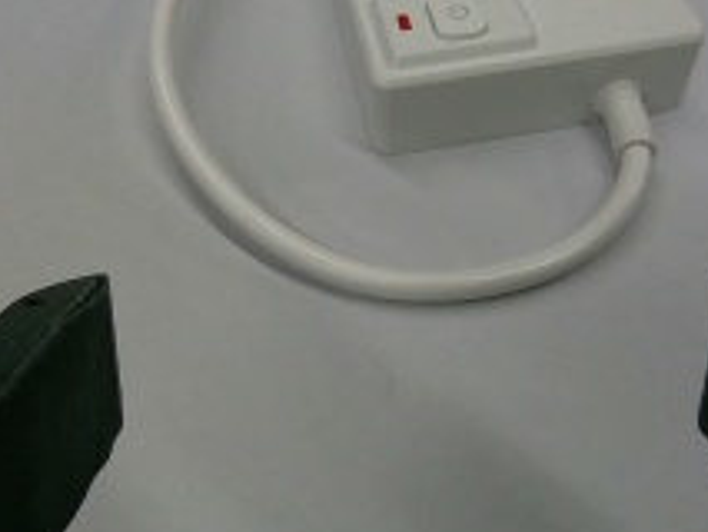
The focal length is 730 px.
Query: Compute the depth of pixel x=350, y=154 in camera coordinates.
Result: 19.7 cm
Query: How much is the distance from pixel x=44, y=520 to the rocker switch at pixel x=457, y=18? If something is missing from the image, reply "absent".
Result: 15.2 cm
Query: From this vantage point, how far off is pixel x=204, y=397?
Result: 15.8 cm
